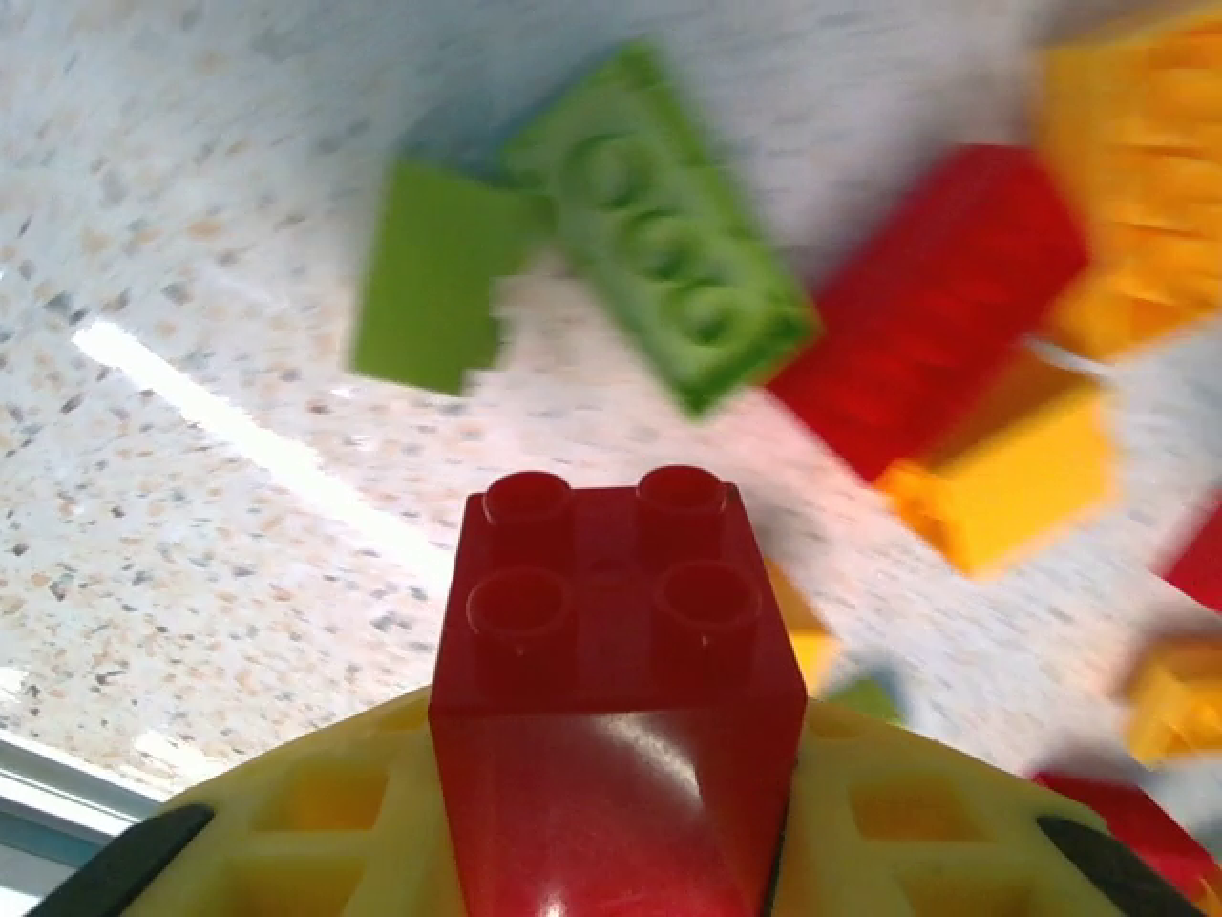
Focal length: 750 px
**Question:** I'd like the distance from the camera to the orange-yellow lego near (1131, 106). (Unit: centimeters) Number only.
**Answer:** 13.4

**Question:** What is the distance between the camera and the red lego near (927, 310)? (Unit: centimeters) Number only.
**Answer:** 14.2

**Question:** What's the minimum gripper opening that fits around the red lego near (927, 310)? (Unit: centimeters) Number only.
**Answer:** 3.6

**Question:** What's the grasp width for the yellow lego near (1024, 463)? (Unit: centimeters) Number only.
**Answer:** 4.6

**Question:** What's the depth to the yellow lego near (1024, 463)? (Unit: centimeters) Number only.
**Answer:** 15.2

